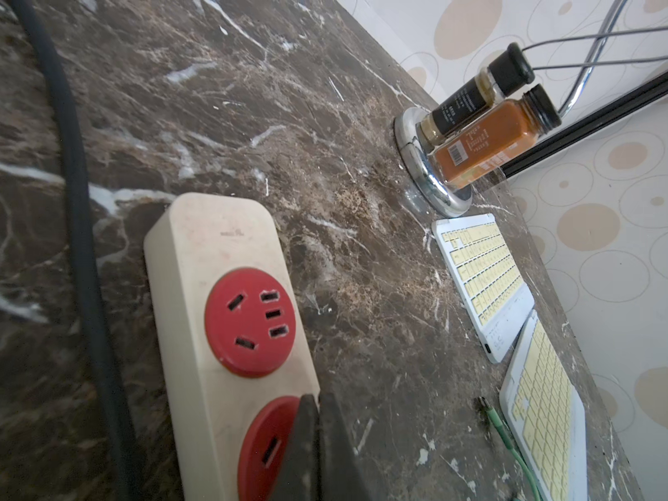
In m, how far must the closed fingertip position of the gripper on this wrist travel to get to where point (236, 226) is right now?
0.069

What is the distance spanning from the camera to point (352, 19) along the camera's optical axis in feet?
1.301

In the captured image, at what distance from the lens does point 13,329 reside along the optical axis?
0.078m

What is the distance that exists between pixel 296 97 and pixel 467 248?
25.7 centimetres

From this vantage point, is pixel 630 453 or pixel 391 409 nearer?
pixel 391 409

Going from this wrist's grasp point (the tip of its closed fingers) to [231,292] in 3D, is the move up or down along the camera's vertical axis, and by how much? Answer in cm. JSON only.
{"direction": "up", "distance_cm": 3.6}

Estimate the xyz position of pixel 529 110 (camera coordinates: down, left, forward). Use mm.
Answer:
(-121, -179, 271)

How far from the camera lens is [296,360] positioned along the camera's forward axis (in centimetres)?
10.6

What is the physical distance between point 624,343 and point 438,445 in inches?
26.34

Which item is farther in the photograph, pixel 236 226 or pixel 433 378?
pixel 433 378

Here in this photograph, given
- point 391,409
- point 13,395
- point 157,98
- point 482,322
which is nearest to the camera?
point 13,395

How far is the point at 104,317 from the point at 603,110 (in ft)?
3.168

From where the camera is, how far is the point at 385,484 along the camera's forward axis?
0.501ft

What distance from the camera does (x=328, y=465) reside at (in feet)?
0.213

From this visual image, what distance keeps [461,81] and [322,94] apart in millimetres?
448

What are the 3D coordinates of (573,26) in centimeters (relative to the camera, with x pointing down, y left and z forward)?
(-36.6, -41.5, 51.7)

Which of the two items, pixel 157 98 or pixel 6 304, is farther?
pixel 157 98

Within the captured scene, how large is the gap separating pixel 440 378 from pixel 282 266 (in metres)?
0.172

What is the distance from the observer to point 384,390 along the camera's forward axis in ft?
0.580

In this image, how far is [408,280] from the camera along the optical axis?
245mm

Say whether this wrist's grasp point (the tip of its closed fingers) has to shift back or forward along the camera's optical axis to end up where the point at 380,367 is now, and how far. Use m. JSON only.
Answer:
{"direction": "forward", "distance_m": 0.087}

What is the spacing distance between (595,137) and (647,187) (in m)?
0.153

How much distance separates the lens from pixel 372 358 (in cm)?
18.0

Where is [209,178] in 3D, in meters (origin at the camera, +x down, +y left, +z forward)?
(-0.036, 0.066, 0.144)

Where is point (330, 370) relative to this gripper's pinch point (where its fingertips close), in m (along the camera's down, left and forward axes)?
(0.011, -0.004, 0.059)

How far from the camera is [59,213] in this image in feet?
0.311

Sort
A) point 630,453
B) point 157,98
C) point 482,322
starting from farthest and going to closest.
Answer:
point 630,453, point 482,322, point 157,98
